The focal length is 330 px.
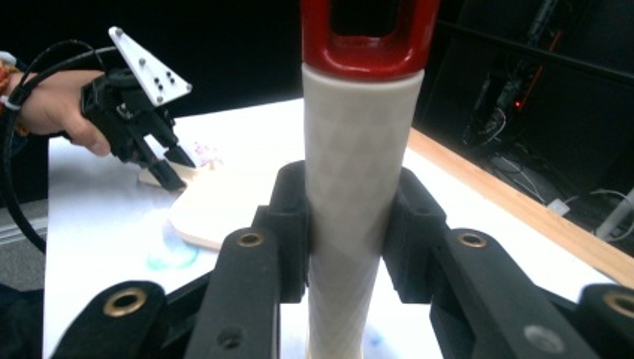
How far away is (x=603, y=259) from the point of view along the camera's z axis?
1.292 feet

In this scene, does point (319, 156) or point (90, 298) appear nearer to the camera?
point (319, 156)

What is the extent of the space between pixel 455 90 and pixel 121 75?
1437mm

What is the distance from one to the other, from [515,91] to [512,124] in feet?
0.630

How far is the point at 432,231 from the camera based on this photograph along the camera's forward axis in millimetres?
76

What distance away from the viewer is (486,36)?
1.093 metres

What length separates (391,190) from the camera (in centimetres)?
8.2

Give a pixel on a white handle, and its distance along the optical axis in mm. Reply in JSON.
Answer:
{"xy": [359, 186], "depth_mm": 77}

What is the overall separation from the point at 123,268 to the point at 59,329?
6.4cm

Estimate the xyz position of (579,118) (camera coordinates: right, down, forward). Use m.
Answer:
(1.242, -0.285, 1.522)

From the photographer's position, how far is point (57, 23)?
856 mm

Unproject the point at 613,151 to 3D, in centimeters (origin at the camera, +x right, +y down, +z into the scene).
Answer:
(127.1, -11.7, 137.9)

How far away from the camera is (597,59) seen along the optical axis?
150.3 centimetres

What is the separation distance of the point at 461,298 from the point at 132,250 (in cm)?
33.5

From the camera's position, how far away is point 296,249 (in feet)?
0.257

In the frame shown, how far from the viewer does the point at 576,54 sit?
1577 millimetres

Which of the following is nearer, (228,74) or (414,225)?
(414,225)

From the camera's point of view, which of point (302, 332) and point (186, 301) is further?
point (302, 332)
